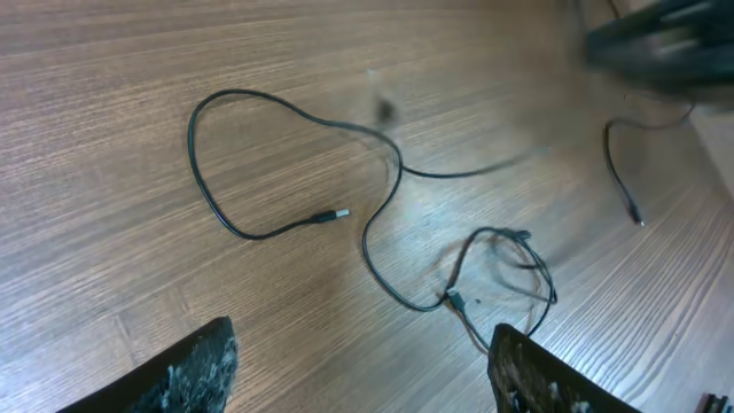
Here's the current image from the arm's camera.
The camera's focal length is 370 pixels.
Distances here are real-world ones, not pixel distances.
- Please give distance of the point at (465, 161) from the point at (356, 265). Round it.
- My estimate is 18 cm.
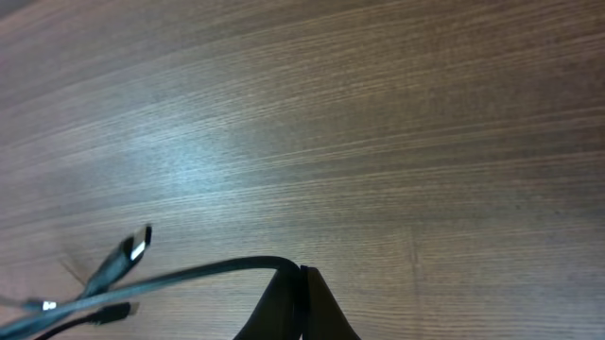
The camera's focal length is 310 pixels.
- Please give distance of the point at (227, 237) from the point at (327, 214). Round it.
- My estimate is 10 cm.
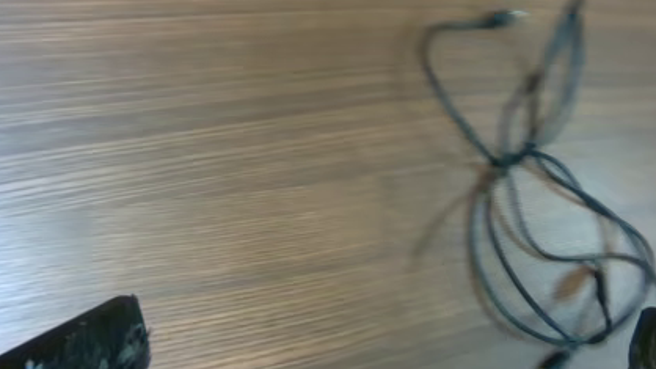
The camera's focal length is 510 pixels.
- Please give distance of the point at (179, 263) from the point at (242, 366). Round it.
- My estimate is 6 cm.
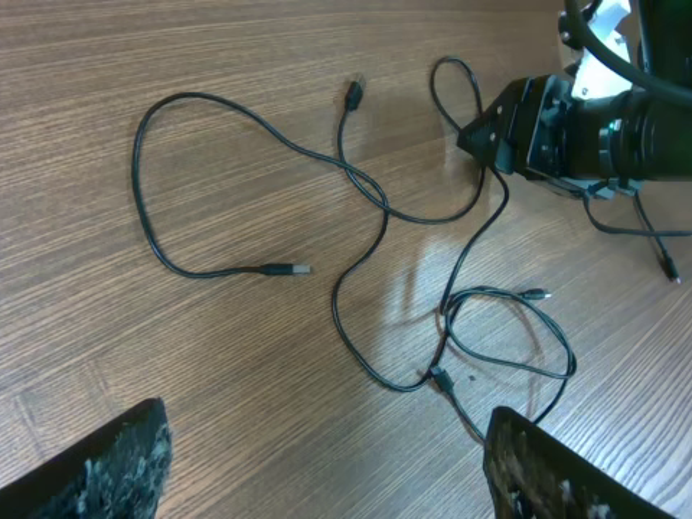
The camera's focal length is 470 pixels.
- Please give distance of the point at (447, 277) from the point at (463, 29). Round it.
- My estimate is 27 cm.
